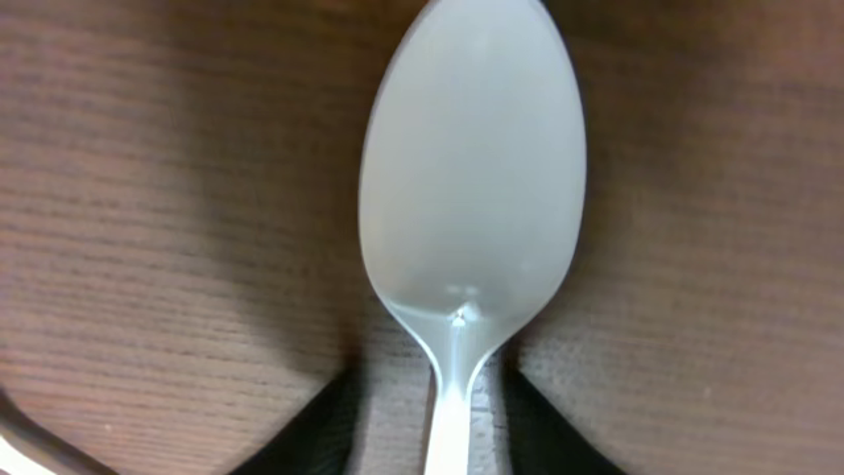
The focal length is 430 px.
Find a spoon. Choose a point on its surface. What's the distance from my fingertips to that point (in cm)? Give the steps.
Where the fingertips would meet: at (420, 390), depth ≈ 9.5 cm
Spoon: at (472, 173), depth ≈ 6.8 cm
Forward = object depth - fingertip depth = 6.8 - 9.5 = -2.7 cm
Right of the fingertips ≈ 0.9 cm
Down from the fingertips ≈ -4.4 cm
Distance = √(forward² + right² + down²) = √((-2.7)² + 0.9² + (-4.4)²) = 5.2 cm
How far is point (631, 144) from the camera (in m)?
0.072
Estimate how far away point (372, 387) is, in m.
0.098
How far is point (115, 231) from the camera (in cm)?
8.0
